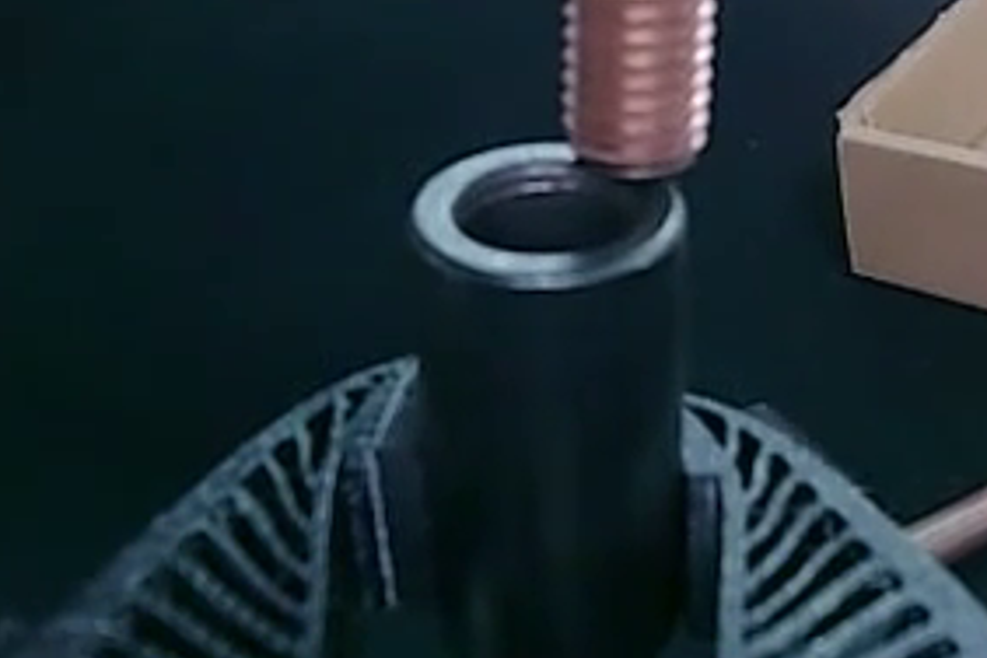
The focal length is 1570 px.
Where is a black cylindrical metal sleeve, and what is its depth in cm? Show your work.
Location: (547, 411)
Endpoints: (414, 416), (680, 416)
Size in the image = 680 - 414 = 266 px
Actual size ≈ 2.0 cm
Depth = focal length · actual size / size in the image = 1570 · 2.0 / 266 = 11.8 cm
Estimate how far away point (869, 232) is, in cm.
37.3
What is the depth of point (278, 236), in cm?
43.9
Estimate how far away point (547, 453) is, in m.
0.111
